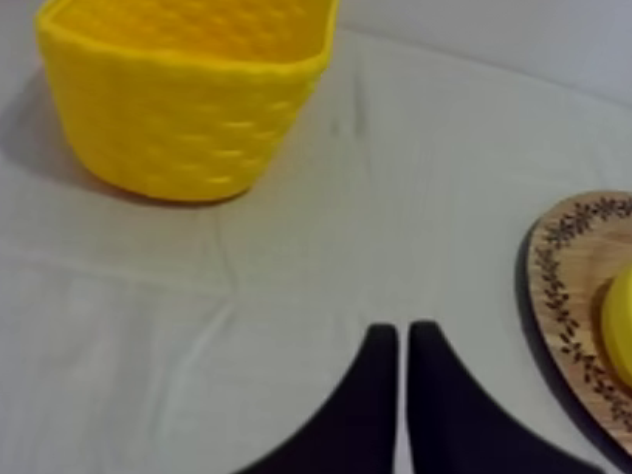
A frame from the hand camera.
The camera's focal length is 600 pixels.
the spot at <17, 42> camera range:
20.8 inches
the spot at <141, 200> depth:
16.0 inches
the spot at <199, 432> depth estimate:
11.5 inches
more distant of the spot at <230, 333> / the spot at <161, 36>:
the spot at <161, 36>
depth at the spot at <172, 250>:
15.0 inches
the spot at <157, 245> depth:
15.0 inches
the spot at <172, 250> → the spot at <157, 245> length:
0.4 inches
